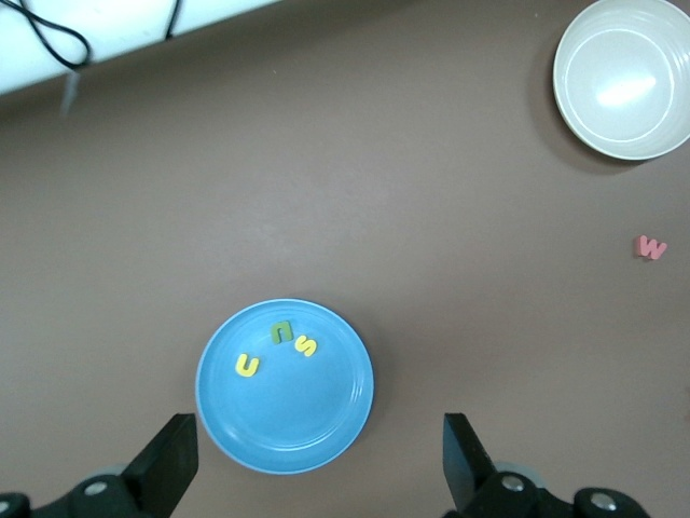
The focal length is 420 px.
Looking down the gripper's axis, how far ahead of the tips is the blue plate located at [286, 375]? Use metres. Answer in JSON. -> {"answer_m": 0.313}
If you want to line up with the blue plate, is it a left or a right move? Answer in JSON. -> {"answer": "left"}
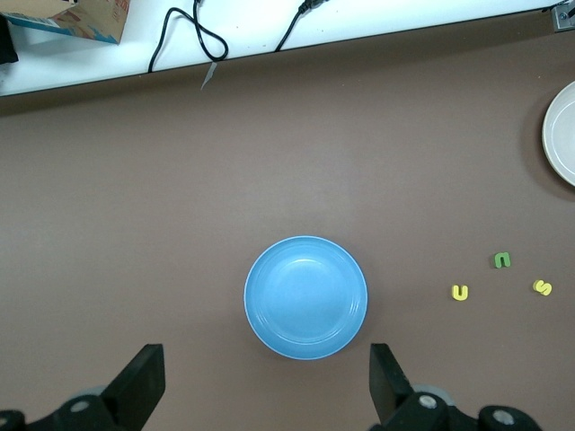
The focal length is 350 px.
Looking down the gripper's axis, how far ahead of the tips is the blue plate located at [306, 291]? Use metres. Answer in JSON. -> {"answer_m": 0.405}
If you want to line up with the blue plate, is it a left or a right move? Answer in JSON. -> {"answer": "right"}
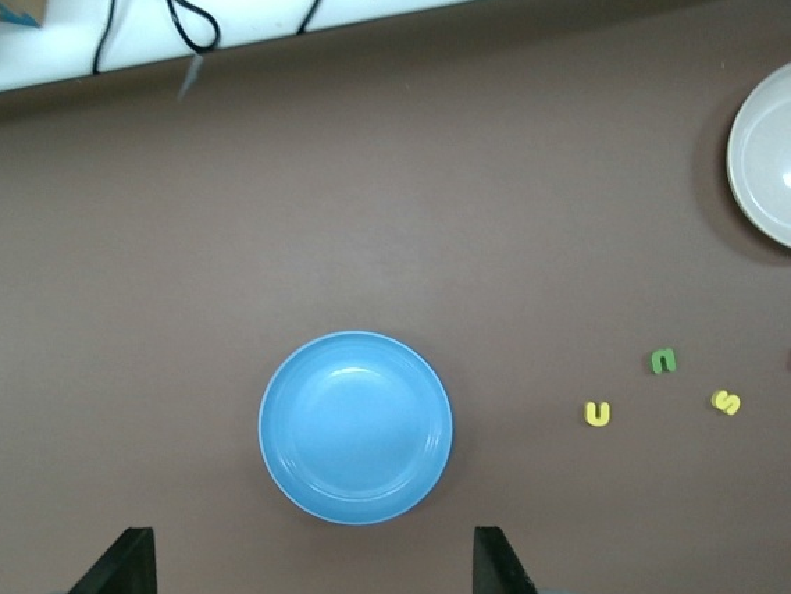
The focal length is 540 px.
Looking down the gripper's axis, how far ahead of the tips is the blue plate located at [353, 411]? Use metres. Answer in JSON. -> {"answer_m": 0.400}
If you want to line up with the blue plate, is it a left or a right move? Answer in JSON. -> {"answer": "right"}
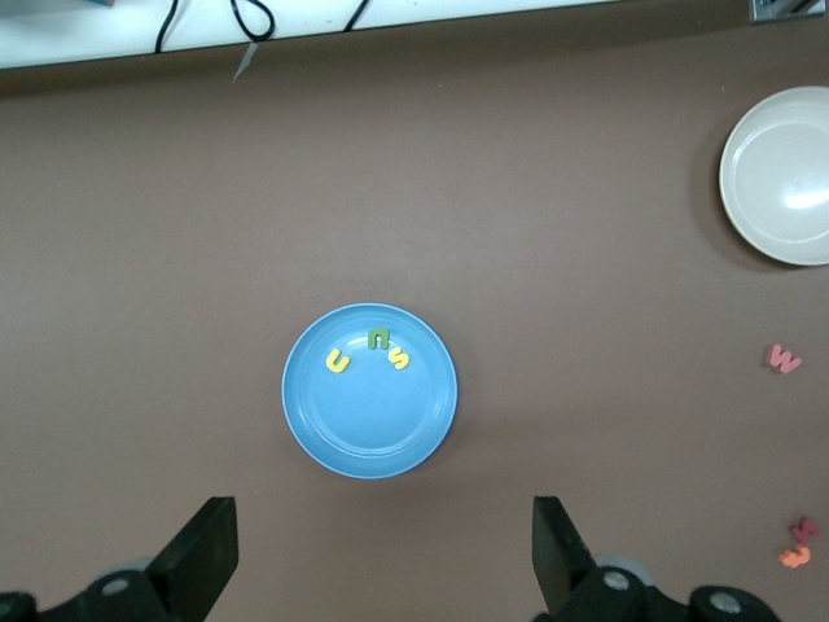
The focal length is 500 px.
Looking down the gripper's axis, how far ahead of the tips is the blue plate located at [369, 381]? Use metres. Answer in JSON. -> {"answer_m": 0.416}
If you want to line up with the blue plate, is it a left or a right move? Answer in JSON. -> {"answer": "left"}
